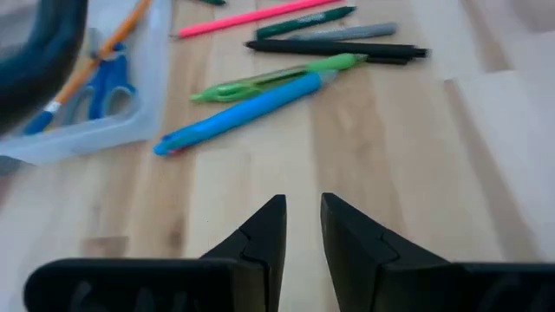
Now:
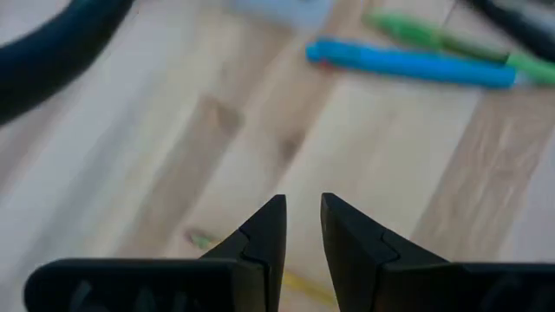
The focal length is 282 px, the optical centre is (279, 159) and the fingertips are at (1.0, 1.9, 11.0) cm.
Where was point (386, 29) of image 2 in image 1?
[212, 101]
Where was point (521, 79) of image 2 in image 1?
[325, 76]
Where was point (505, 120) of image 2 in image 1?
[337, 108]
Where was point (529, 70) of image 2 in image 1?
[325, 67]
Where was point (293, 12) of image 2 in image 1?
[136, 130]
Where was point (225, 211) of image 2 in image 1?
out of view
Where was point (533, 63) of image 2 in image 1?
[325, 61]
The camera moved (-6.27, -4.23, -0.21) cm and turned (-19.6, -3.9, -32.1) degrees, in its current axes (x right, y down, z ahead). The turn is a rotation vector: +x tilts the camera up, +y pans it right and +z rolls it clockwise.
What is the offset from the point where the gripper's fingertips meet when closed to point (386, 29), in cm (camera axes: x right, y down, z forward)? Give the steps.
Match in image 1: (212, 101)
Lens distortion: small
Corrected for the turn = (212, 101) rotated by (19.6, 3.9, 32.1) degrees = (298, -33)
Parallax in x = 298 − 386 = -88 px
Pixels from centre = 298 − 279 = 19 px
Depth = (focal length × move right − pixels from centre × move ahead) / parallax = (282 × (-6.27) − 19 × (-0.21)) / (-88) = (-1768.14 − (-3.99)) / (-88) = -1764.15 / (-88) = 20.0 cm
Right of the camera = (x − centre x) × depth / focal length = (386 − 279) × 20.0 / 282 = 7.6 cm
Down from the camera = (y − centre y) × depth / focal length = (29 − 159) × 20.0 / 282 = -9.2 cm
From the fingertips = (right, down, depth) − fingertips = (7.6, -9.2, 20.0) − (1.0, 1.9, 11.0) = (6.6, -11.1, 9.0) cm
Between the fingers? no
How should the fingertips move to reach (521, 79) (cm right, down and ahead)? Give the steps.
Match in image 1: (325, 76)
Lens distortion: small
Corrected for the turn = (325, 76) rotated by (19.6, 3.9, 32.1) degrees = (427, 11)
Parallax in x = 427 − 521 = -94 px
Pixels from centre = 427 − 279 = 148 px
Depth = (focal length × move right − pixels from centre × move ahead) / parallax = (282 × (-6.27) − 148 × (-0.21)) / (-94) = (-1768.14 − (-31.08)) / (-94) = -1737.06 / (-94) = 18.5 cm
Right of the camera ≈ 16.1 cm
Down from the camera ≈ -5.3 cm
From the fingertips = (right, down, depth) − fingertips = (16.1, -5.3, 18.5) − (1.0, 1.9, 11.0) = (15.1, -7.2, 7.5) cm
Between the fingers? no
